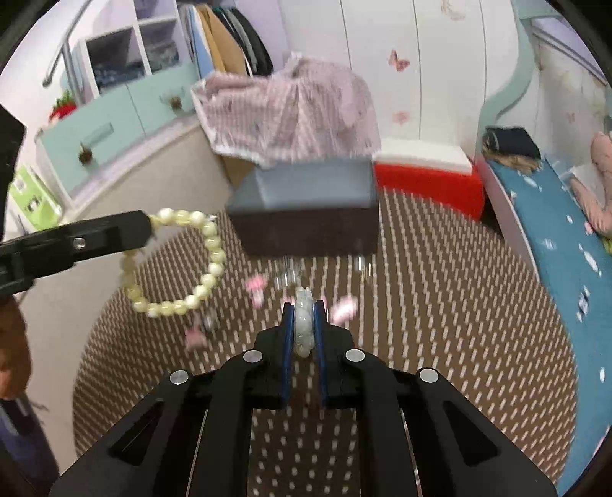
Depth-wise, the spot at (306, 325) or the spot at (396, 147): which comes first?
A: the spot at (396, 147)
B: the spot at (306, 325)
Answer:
B
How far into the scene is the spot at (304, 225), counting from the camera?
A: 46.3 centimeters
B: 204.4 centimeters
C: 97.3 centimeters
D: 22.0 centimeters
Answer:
D
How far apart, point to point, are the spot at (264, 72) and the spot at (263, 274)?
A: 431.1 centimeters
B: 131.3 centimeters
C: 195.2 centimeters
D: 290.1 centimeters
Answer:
B
